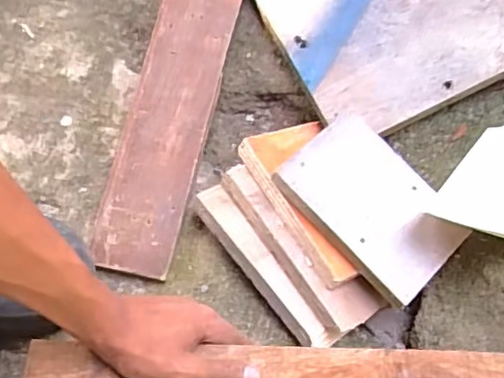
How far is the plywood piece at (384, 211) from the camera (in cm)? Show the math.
Edges: (309, 141), (436, 273)
Physical size ≈ 17.2 cm
Size in pixels = √((436 − 309)² + (273 − 141)²) = 183 px
Focal length ≈ 590 px
Depth = focal length × physical size / size in pixels = 590 × 17.2 / 183 = 55.5 cm
